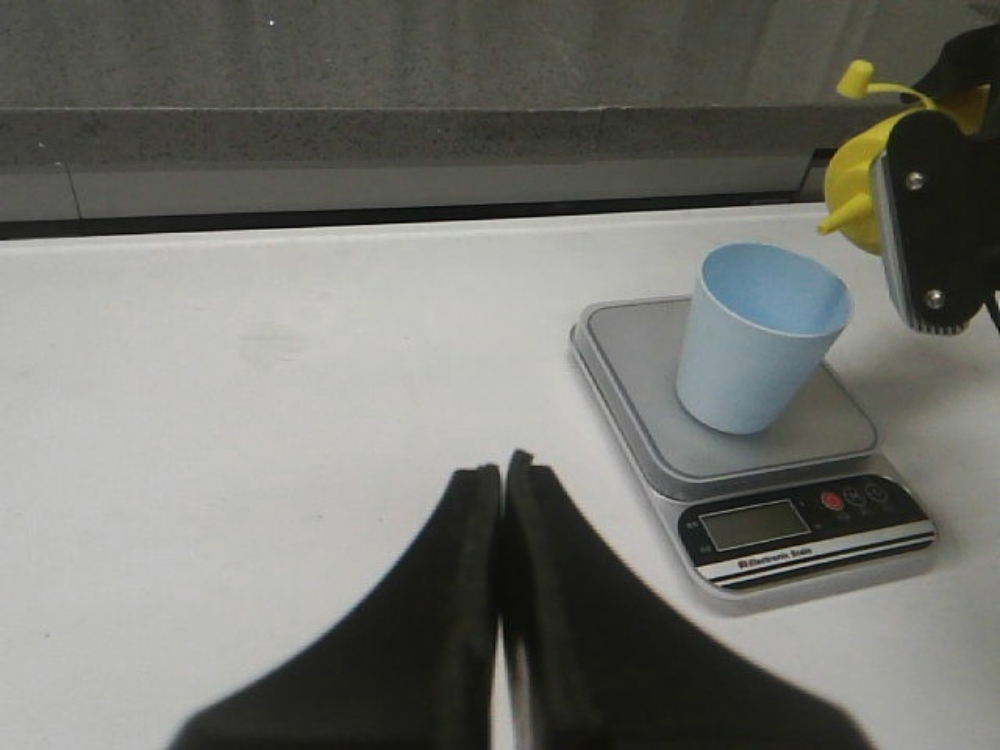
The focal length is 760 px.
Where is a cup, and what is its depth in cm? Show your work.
Position in the image: (769, 308)
Endpoints: (729, 431), (789, 252)
Span in the image = √((789 - 729)² + (431 - 252)²) = 189 px
Real span ≈ 10.0 cm
Distance from the camera = focal length × real span / span in the image = 760 × 10.0 / 189 = 40.2 cm
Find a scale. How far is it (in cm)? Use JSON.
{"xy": [783, 514], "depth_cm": 39.8}
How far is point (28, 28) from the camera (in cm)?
56.8
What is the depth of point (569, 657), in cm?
7.1
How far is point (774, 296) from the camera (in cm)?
41.6
